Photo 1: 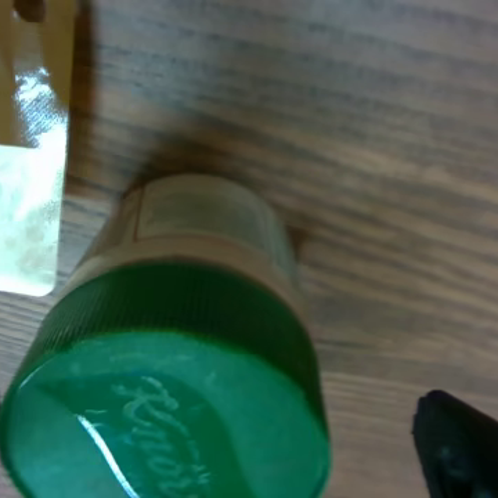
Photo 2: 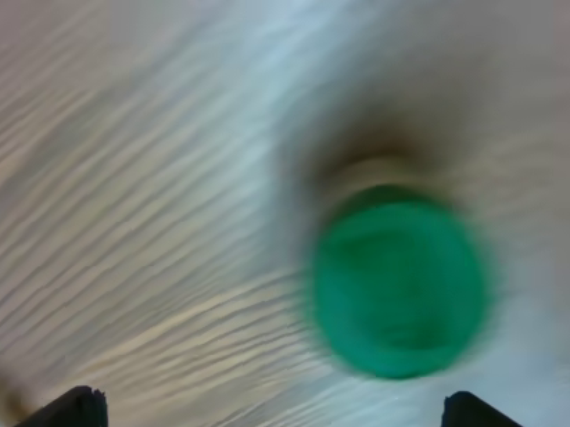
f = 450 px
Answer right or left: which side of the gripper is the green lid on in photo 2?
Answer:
right
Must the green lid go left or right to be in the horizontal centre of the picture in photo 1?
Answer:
right
